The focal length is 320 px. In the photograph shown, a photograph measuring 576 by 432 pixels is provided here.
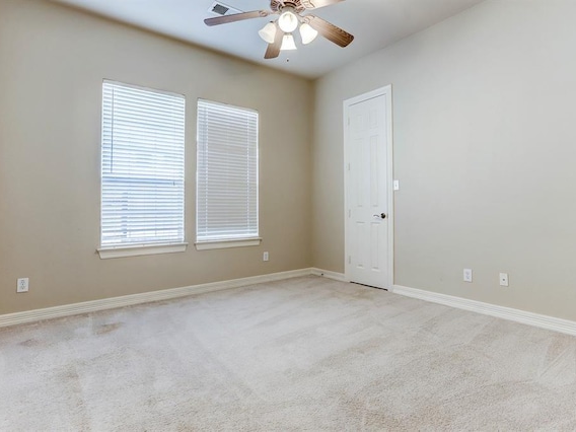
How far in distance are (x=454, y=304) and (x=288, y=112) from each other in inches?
133

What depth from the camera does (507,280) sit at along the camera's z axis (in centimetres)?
296

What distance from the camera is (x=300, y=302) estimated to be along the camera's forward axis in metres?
3.48

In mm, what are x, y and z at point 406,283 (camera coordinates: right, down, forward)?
(1398, 799, 3753)

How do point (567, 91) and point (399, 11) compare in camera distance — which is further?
point (399, 11)

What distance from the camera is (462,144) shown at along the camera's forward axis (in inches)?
129

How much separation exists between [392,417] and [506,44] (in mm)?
3298

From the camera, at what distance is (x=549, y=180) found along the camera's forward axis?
8.85ft

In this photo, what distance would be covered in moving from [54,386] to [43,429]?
0.42m

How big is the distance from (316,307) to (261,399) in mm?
1667

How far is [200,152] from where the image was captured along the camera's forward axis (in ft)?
13.0

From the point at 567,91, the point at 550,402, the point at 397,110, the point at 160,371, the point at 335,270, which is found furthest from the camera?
the point at 335,270

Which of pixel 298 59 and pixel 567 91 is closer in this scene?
pixel 567 91

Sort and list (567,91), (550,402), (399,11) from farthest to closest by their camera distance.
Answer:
(399,11) > (567,91) > (550,402)

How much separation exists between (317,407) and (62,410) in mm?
1294

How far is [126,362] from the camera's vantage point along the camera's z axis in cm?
213

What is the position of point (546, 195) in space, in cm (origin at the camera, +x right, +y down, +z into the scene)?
(221, -18, 271)

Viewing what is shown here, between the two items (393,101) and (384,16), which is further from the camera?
(393,101)

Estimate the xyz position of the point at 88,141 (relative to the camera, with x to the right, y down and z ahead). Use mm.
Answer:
(-2021, -756, 3225)

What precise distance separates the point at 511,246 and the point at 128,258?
12.6 feet

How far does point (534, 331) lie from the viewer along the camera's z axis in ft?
8.63

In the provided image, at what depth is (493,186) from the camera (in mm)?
3037

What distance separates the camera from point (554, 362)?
208 centimetres
